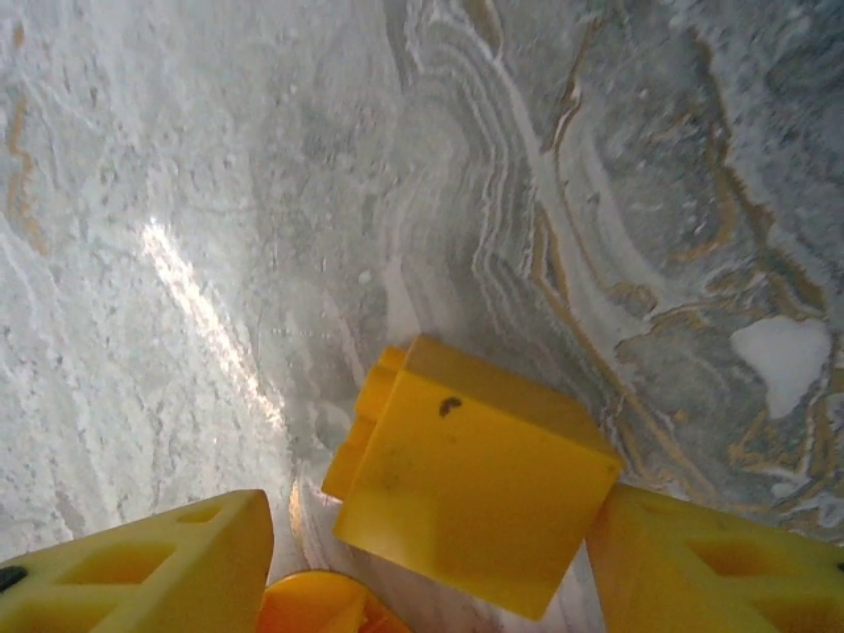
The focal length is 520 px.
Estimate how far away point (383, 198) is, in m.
0.11
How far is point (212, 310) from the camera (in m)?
0.11
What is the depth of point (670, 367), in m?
0.11
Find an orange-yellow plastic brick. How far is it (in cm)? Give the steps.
Location: (472, 475)
Edge pixels: (354, 426), (589, 525)
Apparent size = sqrt((589 - 354)^2 + (525 - 426)^2) = 255 px
Physical size: about 4.4 cm
Depth = focal length * physical size / apparent size = 520 * 4.4 / 255 = 9.0 cm
